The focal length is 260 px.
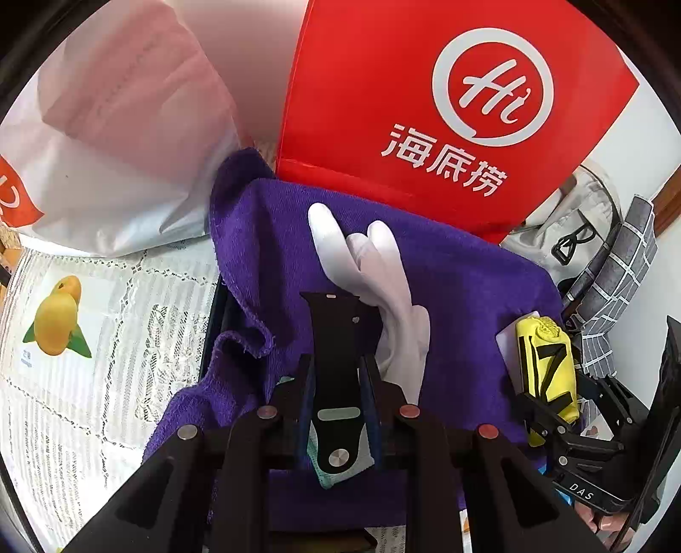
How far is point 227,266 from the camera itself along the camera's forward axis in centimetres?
13.3

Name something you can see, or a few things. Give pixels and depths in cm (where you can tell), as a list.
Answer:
- black watch strap [338,340]: 12.4 cm
- lace-patterned cloth [141,314]
- white glove [375,272]: 14.8 cm
- red paper bag [425,106]: 11.6 cm

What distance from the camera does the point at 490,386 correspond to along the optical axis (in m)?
0.186

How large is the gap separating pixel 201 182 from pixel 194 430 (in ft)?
0.470

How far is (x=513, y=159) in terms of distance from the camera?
0.136m

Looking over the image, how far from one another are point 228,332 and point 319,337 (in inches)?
1.68

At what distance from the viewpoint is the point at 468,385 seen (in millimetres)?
181

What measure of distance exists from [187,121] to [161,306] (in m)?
0.115

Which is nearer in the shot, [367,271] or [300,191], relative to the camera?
[367,271]

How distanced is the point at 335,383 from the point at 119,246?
0.157 m

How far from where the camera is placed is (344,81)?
0.352ft

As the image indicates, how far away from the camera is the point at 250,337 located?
0.414 ft

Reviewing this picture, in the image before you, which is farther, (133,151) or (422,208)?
(422,208)

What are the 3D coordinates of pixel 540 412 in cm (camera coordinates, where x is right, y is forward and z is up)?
(14.3, 12.9, -8.3)

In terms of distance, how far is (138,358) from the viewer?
127 millimetres

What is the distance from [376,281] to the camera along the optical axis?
0.145 metres

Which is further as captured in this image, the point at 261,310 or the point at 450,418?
the point at 450,418

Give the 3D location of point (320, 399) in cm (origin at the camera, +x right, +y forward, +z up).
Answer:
(-0.7, 11.0, -4.6)
